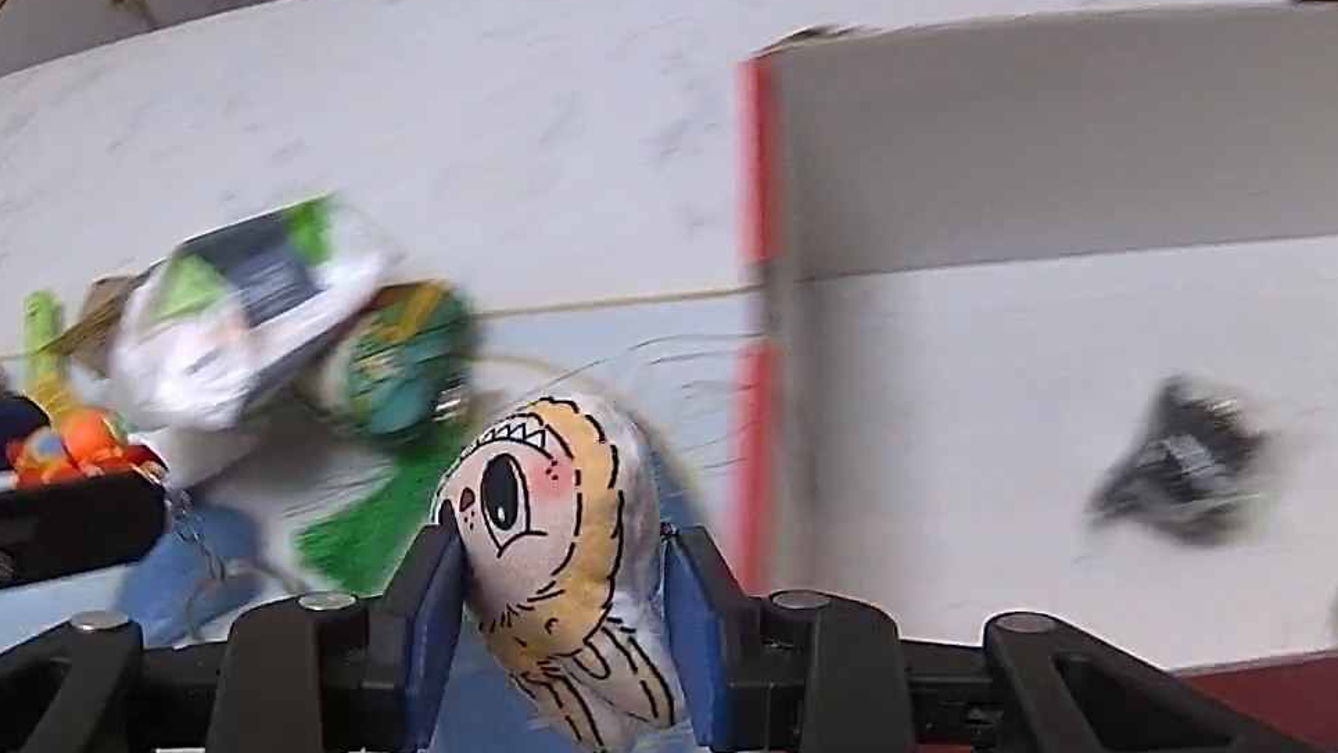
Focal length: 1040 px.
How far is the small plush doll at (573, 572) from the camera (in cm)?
14.7
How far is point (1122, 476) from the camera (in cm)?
29.0
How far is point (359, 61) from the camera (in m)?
0.606
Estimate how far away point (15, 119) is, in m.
0.718
